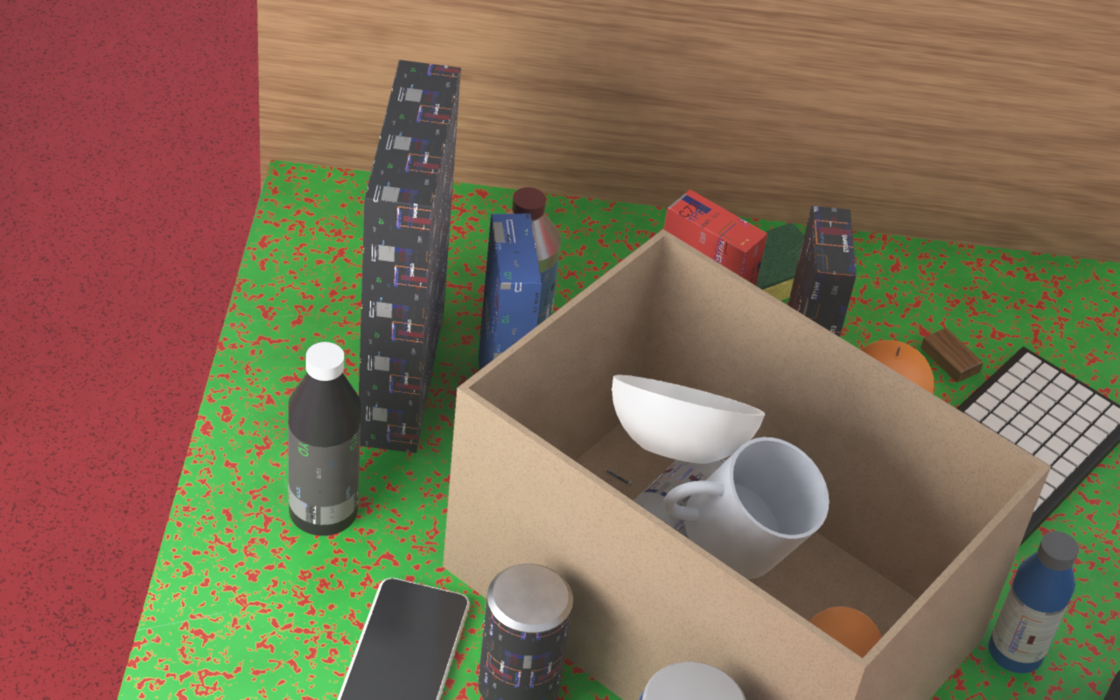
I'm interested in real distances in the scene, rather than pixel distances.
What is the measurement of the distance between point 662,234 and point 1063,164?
50.3cm

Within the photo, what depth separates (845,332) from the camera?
1954mm

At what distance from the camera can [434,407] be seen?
183.6 centimetres

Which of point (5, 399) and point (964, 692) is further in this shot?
point (5, 399)

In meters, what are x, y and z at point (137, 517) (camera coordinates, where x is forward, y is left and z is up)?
(2.580, 0.540, -0.214)

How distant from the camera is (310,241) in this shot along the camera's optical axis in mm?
1977

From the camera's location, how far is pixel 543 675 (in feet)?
5.14

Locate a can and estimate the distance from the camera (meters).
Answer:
(525,633), 1.524 meters

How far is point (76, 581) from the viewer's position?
2501 millimetres

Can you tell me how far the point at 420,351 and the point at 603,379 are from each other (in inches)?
6.53

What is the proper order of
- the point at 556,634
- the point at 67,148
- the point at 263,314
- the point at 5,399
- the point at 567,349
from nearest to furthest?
1. the point at 556,634
2. the point at 567,349
3. the point at 263,314
4. the point at 5,399
5. the point at 67,148

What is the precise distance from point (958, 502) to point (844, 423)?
0.373 feet

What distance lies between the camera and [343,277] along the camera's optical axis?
1.95 m

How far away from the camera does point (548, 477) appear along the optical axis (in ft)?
5.03

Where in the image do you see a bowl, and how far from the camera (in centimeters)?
(682, 419), 153.2 centimeters

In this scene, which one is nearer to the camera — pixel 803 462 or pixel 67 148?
pixel 803 462

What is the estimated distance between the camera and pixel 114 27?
10.791 ft

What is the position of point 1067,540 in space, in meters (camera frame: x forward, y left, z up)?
(1.607, -0.404, -0.152)

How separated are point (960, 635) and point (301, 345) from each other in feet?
2.17
